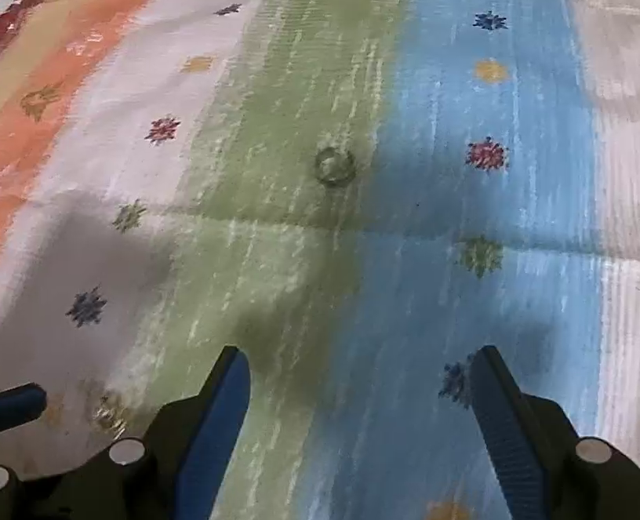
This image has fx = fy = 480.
In the actual world, the spot at (82, 7) is how far from the spot at (205, 111)?
=> 24.0cm
how far away is the spot at (27, 388) from the camera in this shot
=> 17.3cm
Give an estimate of the distance between the spot at (160, 220) and the spot at (292, 434).
=> 13.3cm
Camera-to-spot at (205, 111) range?
=> 28.2cm
